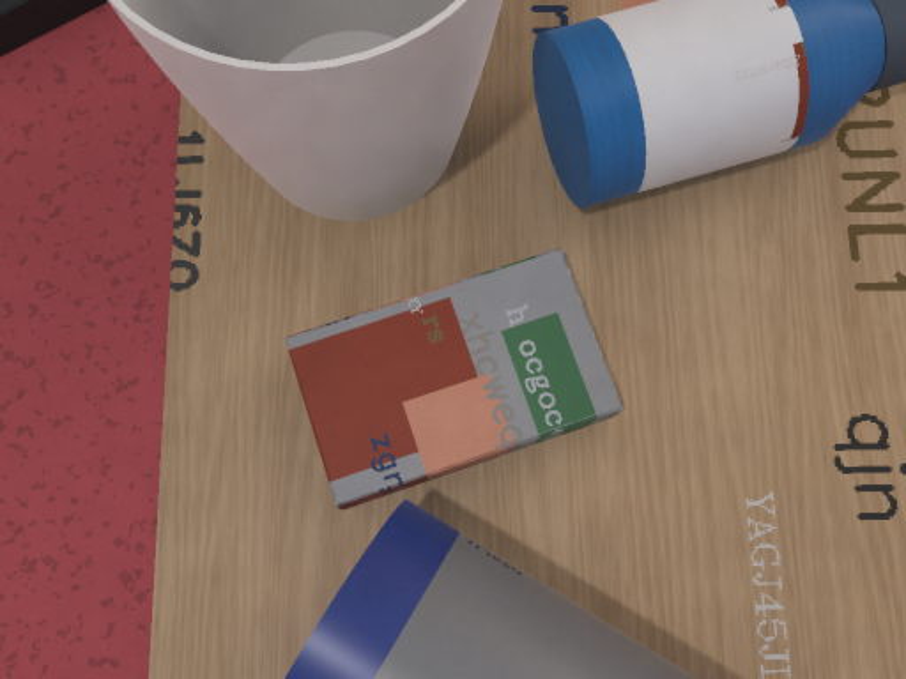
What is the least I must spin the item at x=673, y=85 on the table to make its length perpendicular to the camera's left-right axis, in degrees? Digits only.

72

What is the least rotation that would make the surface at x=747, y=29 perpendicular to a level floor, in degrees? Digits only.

89

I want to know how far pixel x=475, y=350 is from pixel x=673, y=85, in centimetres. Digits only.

8.5

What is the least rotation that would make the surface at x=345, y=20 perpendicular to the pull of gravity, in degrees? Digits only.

81

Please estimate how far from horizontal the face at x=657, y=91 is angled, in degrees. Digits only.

21

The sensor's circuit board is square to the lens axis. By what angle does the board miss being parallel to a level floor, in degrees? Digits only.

13

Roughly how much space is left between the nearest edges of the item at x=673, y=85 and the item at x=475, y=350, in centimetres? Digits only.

1.3

